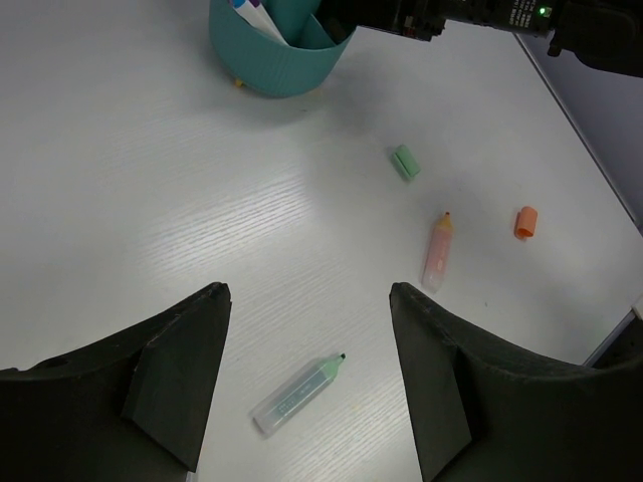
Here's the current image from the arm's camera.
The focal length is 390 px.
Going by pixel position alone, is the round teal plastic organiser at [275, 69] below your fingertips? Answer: no
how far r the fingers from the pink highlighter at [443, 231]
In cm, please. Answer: 35.9
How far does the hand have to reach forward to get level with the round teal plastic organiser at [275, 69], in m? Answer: 0.302
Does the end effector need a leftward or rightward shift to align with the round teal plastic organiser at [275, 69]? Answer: left
